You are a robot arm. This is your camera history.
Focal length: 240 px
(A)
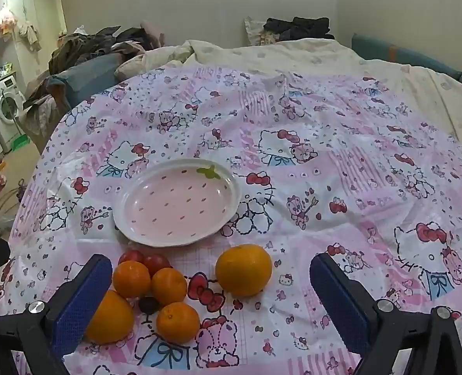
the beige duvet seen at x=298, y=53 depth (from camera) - 1.14m
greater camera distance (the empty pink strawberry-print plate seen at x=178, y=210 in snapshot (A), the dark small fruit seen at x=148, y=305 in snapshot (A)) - the empty pink strawberry-print plate
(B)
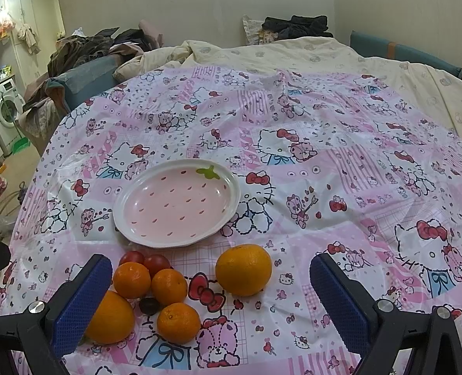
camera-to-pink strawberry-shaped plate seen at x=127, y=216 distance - 0.35m
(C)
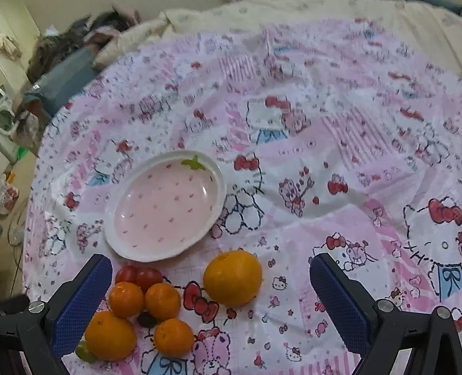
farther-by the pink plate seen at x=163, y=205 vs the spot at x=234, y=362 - 0.17m
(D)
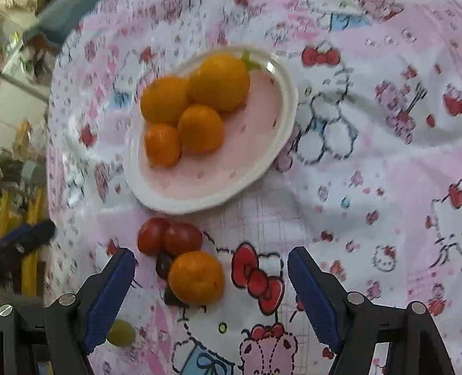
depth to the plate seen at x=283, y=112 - 0.19m
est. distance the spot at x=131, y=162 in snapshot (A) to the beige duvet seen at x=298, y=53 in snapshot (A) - 1.13m
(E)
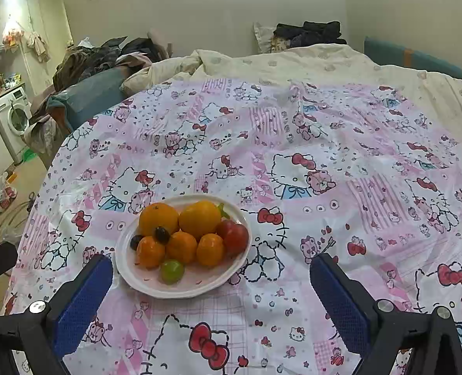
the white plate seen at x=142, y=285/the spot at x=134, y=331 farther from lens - the white plate seen at x=142, y=285
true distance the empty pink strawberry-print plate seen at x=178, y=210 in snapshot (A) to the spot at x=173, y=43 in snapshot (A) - 1.50m
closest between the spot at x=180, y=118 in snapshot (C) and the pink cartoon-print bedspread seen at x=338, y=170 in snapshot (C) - the pink cartoon-print bedspread seen at x=338, y=170 in snapshot (C)
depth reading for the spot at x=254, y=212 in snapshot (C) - 0.31m
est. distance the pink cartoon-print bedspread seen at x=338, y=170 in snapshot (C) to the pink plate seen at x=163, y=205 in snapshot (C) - 0.26m
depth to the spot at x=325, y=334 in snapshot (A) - 0.19m
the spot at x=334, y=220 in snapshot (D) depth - 0.16m
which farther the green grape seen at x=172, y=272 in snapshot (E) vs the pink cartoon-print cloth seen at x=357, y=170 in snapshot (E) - the pink cartoon-print cloth
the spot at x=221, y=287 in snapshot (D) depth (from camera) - 0.17m
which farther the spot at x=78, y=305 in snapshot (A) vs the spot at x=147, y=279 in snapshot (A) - the spot at x=147, y=279 in snapshot (A)
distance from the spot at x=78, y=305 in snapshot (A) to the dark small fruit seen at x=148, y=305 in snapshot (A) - 0.19m
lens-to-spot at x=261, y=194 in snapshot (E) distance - 0.40m
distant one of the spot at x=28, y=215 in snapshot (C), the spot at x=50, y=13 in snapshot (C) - the spot at x=50, y=13 in snapshot (C)
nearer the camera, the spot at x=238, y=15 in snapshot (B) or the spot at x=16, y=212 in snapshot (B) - the spot at x=16, y=212 in snapshot (B)
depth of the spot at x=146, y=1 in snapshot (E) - 1.19m
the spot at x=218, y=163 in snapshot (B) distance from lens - 0.41m
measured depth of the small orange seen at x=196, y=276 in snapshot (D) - 0.17m
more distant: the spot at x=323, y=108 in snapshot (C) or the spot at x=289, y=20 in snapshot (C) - the spot at x=289, y=20 in snapshot (C)
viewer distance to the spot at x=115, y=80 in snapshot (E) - 0.76m
